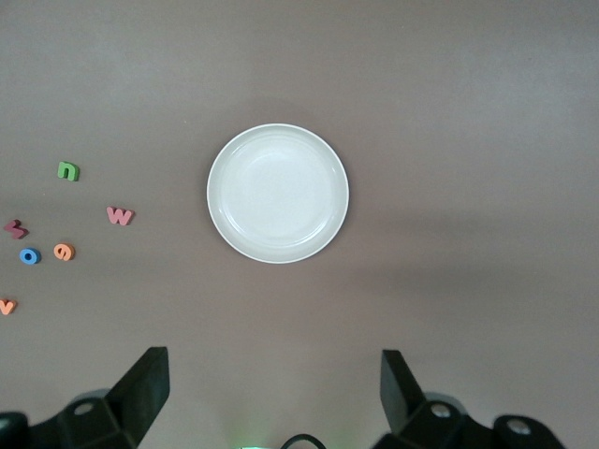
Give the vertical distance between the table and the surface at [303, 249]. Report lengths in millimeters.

15

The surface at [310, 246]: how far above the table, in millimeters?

16

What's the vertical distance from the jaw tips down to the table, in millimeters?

382

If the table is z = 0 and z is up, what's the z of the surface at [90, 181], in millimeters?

0

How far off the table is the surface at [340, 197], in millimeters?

19

